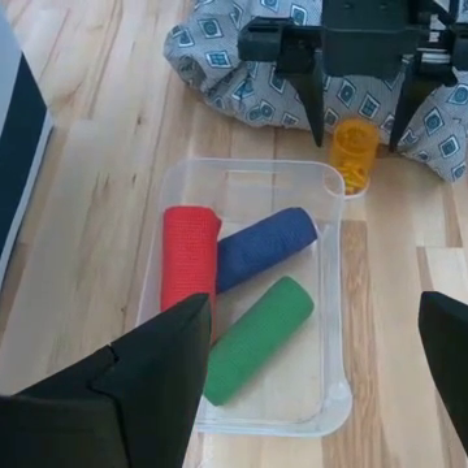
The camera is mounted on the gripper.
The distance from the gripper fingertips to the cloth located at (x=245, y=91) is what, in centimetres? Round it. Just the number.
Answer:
33
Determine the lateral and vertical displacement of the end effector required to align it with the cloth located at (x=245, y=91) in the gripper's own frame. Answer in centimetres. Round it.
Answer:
5 to the left and 5 up
